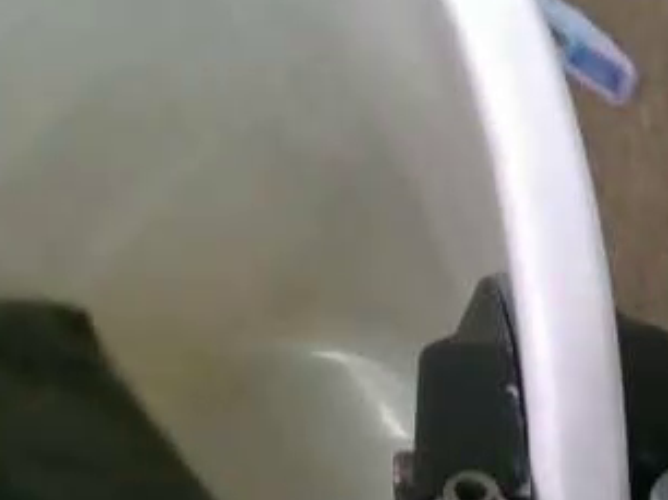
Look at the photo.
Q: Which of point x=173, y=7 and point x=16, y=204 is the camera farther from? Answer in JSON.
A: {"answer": "point x=16, y=204"}
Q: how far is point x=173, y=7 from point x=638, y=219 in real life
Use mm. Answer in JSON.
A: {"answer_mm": 244}
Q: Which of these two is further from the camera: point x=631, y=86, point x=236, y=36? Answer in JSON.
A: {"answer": "point x=631, y=86"}
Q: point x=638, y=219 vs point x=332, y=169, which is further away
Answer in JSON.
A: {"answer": "point x=638, y=219"}
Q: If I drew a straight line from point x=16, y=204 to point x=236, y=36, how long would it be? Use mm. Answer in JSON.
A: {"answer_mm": 86}
